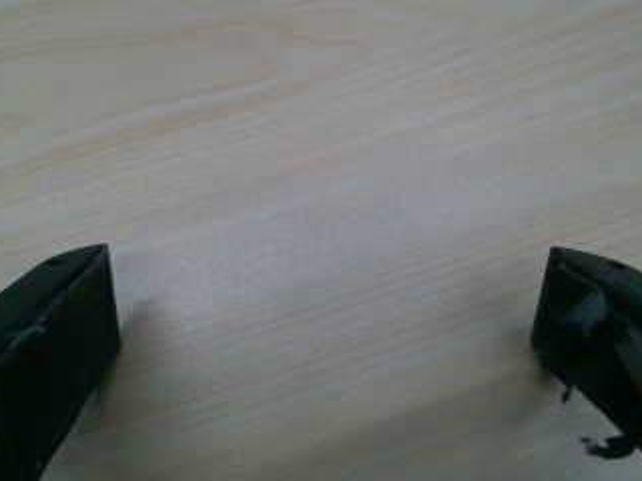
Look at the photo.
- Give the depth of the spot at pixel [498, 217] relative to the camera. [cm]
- 11.9 centimetres.
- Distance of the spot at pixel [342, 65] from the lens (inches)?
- 5.5 inches.
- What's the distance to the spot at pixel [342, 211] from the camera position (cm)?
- 11.7 centimetres.
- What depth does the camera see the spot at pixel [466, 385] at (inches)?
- 3.9 inches.
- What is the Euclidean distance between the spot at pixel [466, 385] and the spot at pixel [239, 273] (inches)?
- 2.3 inches.
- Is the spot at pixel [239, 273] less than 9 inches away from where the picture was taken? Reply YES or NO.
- YES.
